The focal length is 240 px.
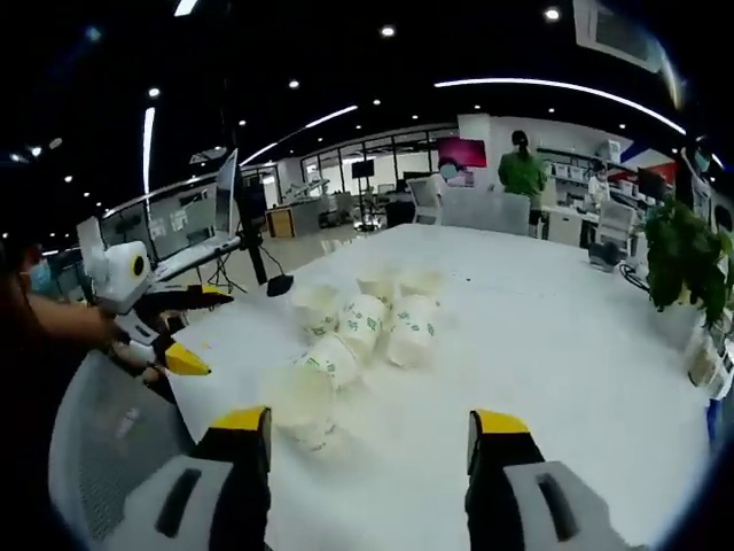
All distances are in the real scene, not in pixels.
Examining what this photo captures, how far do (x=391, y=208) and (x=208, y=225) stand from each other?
450.9 centimetres

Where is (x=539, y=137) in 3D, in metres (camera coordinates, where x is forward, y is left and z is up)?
(3.142, -3.467, 3.211)

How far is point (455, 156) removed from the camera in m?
2.537

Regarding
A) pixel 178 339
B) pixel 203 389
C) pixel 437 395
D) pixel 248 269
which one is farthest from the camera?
pixel 248 269

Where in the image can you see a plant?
(686, 258)

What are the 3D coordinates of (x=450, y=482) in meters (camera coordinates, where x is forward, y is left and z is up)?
(0.167, -0.077, -0.174)

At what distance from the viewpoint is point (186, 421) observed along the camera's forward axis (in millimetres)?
237

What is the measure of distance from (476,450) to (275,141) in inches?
247.64

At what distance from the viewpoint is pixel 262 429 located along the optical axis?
83 mm

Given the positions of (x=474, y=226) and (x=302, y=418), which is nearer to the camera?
(x=302, y=418)

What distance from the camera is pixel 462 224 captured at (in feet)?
3.568

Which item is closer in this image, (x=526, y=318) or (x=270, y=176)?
(x=526, y=318)

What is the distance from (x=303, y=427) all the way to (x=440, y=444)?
0.461ft

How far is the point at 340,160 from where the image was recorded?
5.235m

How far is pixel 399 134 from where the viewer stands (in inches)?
192.55

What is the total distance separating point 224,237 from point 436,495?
735mm

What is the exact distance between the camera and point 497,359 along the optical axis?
12.06 inches

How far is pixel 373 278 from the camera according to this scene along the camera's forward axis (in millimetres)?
407
